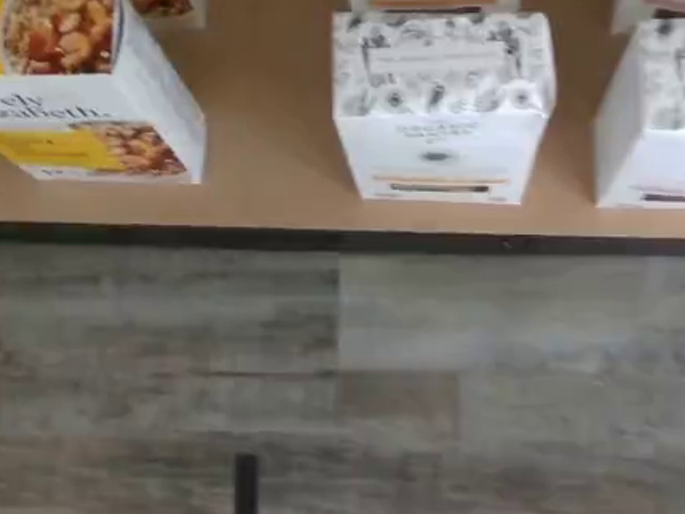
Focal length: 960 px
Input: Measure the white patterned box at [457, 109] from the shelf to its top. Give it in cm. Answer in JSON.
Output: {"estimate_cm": 19.2}
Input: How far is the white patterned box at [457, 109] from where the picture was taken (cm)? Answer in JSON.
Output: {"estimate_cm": 54.2}
